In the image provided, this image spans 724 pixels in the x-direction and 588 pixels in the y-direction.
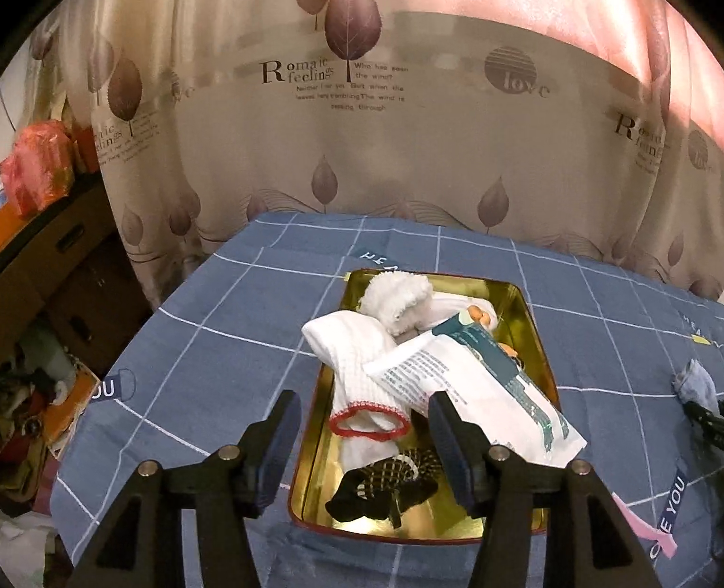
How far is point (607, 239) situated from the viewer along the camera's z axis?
14.97 inches

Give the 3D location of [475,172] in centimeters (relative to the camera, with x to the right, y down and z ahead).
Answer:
(17.5, -19.2, 40.0)

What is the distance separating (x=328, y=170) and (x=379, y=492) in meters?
0.458

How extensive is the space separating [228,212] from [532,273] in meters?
0.550

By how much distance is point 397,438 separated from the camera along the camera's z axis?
16.5 cm

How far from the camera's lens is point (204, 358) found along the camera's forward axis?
0.863 feet

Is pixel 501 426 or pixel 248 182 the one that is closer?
pixel 501 426

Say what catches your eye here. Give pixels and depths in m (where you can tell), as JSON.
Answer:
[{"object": "gold tin", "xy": [534, 323]}, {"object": "red plastic bag", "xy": [35, 174]}, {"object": "leaf-print curtain", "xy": [369, 148], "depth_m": 0.414}]

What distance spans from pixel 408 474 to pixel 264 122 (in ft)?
1.681

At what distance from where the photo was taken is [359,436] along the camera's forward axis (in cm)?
17.1

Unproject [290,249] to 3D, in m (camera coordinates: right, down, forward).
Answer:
(-0.105, -0.066, 0.415)

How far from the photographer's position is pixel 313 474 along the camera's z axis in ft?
0.534

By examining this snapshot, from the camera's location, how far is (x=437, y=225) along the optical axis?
477mm

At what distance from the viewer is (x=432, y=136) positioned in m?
0.379

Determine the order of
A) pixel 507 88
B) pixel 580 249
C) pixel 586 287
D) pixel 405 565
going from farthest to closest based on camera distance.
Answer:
1. pixel 580 249
2. pixel 586 287
3. pixel 507 88
4. pixel 405 565

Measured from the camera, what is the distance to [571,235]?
40.8 cm

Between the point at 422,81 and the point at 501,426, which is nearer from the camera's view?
the point at 501,426

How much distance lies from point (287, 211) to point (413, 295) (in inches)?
14.82
